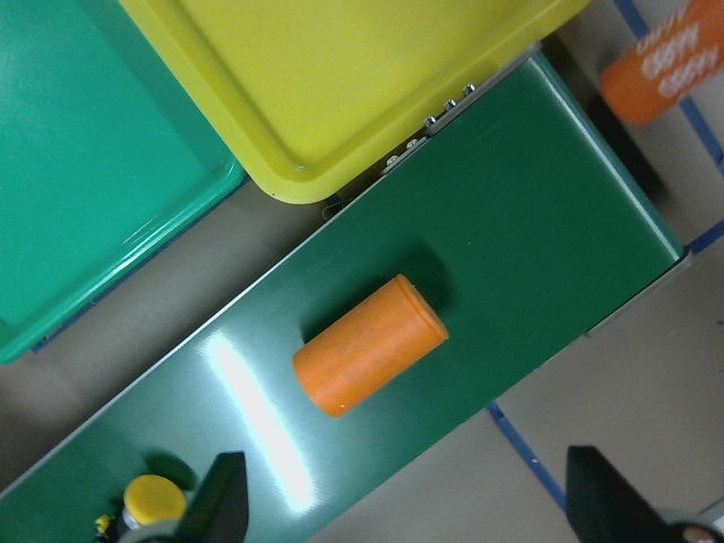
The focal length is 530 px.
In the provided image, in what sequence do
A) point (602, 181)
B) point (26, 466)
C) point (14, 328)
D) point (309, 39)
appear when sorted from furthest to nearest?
point (26, 466), point (14, 328), point (309, 39), point (602, 181)

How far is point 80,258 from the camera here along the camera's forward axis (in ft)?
1.248

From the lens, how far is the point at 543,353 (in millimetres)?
323

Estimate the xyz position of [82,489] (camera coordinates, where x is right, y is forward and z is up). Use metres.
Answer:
(-0.181, 0.336, -0.140)

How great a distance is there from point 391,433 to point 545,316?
12.1 cm

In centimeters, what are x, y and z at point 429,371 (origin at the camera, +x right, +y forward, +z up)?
(4.1, 32.9, -6.2)

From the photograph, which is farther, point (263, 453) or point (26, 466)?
point (26, 466)

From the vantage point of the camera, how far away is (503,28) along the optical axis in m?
0.343

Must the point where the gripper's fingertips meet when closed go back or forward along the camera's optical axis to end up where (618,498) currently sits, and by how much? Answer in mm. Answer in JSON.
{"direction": "back", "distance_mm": 45}

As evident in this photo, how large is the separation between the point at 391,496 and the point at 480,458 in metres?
0.076

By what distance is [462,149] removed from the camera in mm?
303

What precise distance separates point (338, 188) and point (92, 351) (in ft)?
0.740

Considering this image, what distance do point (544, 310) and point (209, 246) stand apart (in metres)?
0.234

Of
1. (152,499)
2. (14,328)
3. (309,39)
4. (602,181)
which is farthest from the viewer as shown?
(14,328)

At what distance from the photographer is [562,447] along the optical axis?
0.414m

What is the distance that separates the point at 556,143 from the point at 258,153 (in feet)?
0.600

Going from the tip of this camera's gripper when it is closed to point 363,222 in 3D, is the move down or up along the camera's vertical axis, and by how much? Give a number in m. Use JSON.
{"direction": "up", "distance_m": 0.087}

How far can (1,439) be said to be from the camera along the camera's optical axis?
1.337 feet

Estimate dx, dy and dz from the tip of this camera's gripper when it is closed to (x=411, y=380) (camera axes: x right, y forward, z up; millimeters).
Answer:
(18, 170, -11)

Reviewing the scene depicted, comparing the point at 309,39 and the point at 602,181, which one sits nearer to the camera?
the point at 602,181

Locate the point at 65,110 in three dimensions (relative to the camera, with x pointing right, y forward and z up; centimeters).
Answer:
(-20.6, 36.2, 11.1)

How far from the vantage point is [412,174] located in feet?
1.003

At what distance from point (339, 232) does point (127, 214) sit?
6.60 inches

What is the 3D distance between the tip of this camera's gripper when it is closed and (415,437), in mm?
183

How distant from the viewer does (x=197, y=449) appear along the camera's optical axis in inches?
13.27

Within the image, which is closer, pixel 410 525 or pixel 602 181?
pixel 602 181

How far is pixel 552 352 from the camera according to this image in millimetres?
323
